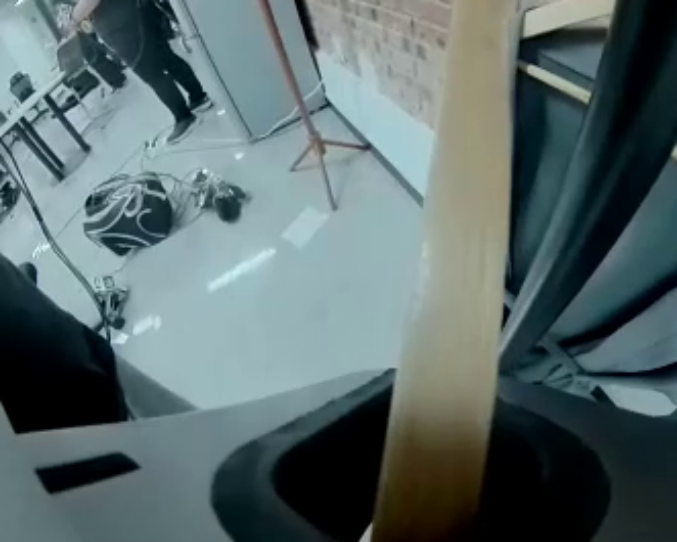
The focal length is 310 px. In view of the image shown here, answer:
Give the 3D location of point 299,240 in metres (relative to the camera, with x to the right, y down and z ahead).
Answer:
(-0.165, -0.126, 1.319)

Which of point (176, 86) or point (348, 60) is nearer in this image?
point (348, 60)

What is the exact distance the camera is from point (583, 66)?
5.97 inches

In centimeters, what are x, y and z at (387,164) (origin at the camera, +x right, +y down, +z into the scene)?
(21.0, -47.9, 132.6)

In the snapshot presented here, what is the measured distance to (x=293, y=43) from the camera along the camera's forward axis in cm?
139.7

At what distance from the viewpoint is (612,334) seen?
243 mm

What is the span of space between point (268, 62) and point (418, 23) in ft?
3.651

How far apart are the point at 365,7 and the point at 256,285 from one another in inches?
42.99

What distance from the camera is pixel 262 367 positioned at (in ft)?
3.703

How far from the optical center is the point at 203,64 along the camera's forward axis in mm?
1337

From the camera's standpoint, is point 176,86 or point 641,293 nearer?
point 641,293

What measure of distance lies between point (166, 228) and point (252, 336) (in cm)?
77.7

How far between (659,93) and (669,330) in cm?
22.2

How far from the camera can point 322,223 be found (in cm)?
132.5

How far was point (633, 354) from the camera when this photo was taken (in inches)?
8.77

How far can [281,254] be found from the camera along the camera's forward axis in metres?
1.312

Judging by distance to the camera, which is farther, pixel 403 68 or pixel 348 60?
pixel 348 60

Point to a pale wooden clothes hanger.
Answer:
[459, 148]
